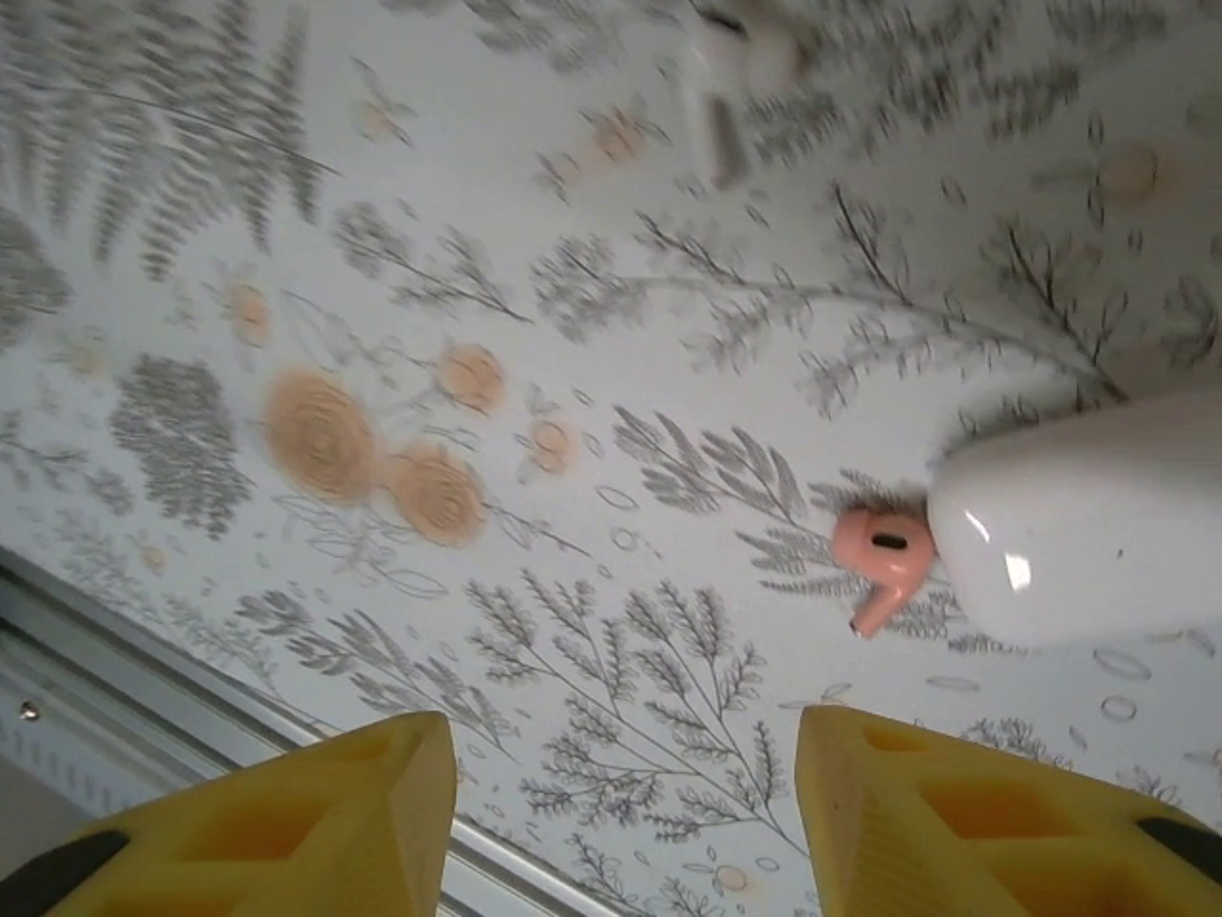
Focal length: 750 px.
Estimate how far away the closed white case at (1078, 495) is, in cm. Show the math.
Physical size: about 4.2 cm
Edges: (1070, 418), (1095, 637)
Size in pixels = sqrt((1095 - 1070)^2 + (637 - 418)^2) = 220 px
Distance from the camera = focal length * physical size / size in pixels = 750 * 4.2 / 220 = 14.3 cm
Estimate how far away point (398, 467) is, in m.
0.21
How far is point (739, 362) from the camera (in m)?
0.17
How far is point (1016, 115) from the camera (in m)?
0.13
